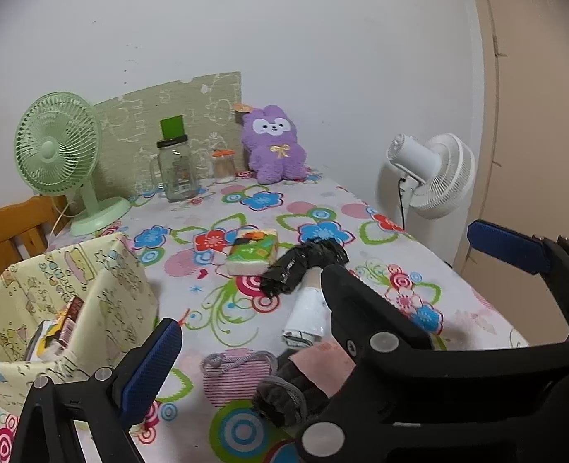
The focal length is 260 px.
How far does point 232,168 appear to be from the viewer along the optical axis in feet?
1.951

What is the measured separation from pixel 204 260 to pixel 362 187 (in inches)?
25.73

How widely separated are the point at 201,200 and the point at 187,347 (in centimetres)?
36.4

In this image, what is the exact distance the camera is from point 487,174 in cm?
85.6

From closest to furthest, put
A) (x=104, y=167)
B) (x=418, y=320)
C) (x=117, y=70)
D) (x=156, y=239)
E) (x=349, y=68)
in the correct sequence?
(x=418, y=320) → (x=156, y=239) → (x=117, y=70) → (x=104, y=167) → (x=349, y=68)

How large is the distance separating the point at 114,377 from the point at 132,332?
0.412 feet

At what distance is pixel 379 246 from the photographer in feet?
1.068

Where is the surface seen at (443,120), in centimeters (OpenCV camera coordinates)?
(63.0, -45.1, 80.1)

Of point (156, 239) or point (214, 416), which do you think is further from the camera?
point (156, 239)

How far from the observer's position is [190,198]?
0.528 metres

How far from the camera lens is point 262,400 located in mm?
131

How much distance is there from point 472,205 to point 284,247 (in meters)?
1.132

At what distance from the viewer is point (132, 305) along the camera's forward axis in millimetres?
179

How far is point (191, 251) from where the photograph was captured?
1.119ft

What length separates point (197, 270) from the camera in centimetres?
30.2

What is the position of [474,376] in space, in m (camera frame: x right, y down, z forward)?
(0.040, 0.029, 0.036)

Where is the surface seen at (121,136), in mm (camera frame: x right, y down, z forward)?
(-418, -253, 527)

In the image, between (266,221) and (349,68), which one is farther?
(349,68)

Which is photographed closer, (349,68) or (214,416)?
(214,416)

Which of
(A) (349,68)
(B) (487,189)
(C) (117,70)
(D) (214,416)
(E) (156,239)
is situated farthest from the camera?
(B) (487,189)

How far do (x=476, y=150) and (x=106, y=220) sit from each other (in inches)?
54.32

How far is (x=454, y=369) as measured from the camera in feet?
0.130

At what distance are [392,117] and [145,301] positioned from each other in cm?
85.0
